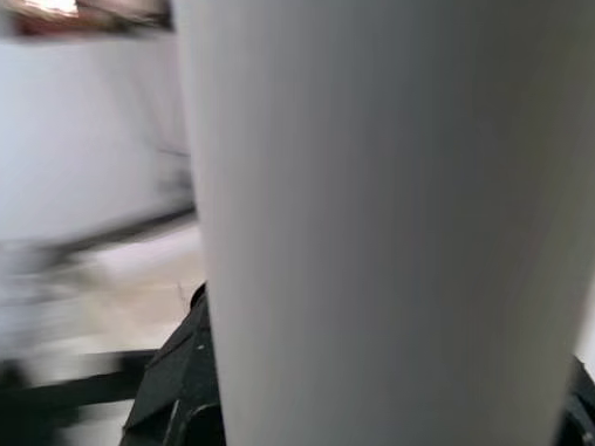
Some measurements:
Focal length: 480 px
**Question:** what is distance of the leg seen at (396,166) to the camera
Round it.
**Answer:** The image puts the leg seen at (396,166) at a depth of 0.04 m.

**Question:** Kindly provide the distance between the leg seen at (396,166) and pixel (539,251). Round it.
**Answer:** Measured in 3D, the distance from the leg seen at (396,166) to pixel (539,251) is 0.02 m.

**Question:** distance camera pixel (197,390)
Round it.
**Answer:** Pixel (197,390) has a depth from the camera of 0.06 m.

